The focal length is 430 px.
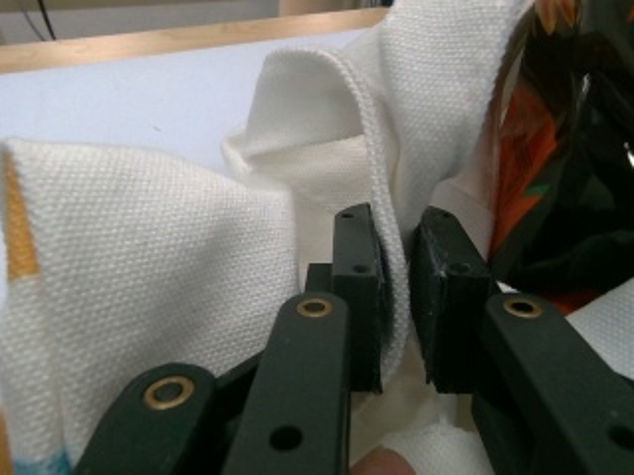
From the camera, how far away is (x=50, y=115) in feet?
0.801

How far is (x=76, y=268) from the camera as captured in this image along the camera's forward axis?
7.4 centimetres

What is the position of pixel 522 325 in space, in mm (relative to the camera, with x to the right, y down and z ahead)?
(32, 14, 65)

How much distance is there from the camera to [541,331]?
6.3cm

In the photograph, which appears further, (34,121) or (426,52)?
(34,121)

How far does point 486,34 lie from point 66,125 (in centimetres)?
22.6

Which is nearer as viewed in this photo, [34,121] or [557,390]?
[557,390]

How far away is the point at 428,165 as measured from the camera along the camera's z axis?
0.319 feet

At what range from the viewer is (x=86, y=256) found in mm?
75

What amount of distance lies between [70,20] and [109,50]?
3.998 feet

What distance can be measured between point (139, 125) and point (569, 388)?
24.5cm

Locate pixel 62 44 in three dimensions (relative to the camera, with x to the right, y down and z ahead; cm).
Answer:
(-19.7, -15.0, 34.7)

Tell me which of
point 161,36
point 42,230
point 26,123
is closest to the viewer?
point 42,230

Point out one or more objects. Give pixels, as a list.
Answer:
- folded canvas hem [395, 228]

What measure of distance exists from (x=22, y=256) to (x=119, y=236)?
1.4 cm

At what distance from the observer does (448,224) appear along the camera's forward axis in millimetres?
96

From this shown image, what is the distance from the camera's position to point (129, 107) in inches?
10.07

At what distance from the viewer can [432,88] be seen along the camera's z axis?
0.095 m
